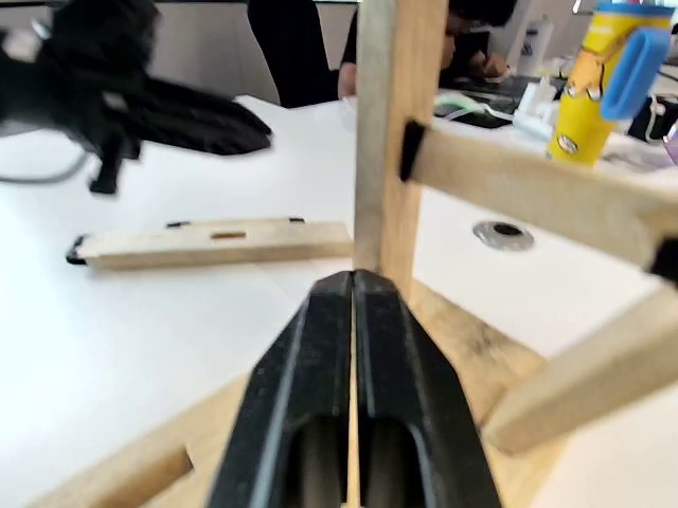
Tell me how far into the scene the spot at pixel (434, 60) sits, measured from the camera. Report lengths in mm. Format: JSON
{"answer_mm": 137}
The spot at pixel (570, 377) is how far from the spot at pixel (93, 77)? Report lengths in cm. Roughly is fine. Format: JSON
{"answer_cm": 27}
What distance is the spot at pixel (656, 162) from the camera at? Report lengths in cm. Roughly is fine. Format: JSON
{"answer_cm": 49}
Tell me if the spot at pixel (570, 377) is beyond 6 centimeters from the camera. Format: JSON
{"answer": true}
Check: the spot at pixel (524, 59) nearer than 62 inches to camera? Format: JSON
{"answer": true}
